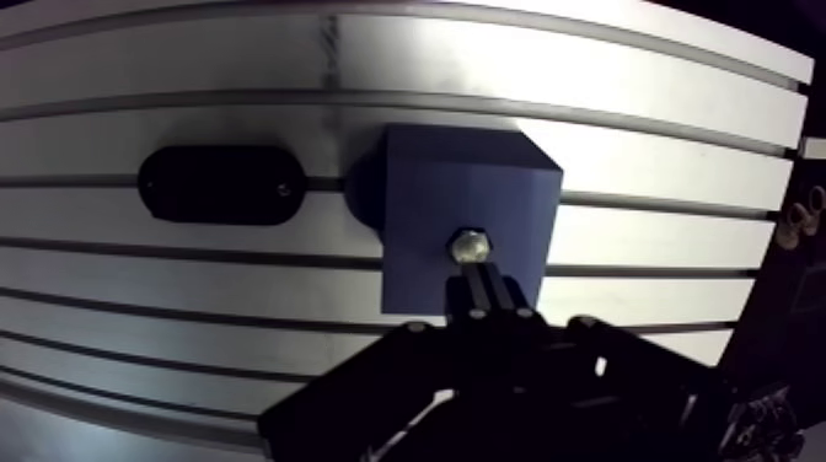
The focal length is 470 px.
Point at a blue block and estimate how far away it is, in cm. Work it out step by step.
Pixel: (475, 178)
Edges: (385, 219), (553, 222)
Size in pixels = √((553 - 385)² + (222 - 219)²) = 168 px
Actual size ≈ 7.3 cm
Depth = focal length · actual size / size in pixels = 470 · 7.3 / 168 = 20.4 cm
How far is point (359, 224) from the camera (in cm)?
27.6
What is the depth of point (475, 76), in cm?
23.7
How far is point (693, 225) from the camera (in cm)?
27.7
